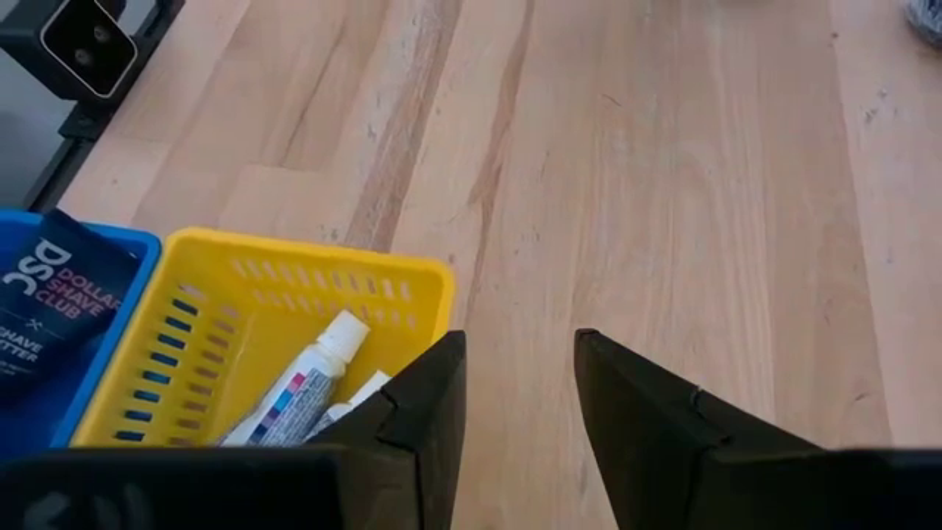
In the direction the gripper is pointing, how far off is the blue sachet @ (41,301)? 70 millimeters.
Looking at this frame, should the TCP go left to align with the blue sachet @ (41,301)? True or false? True.
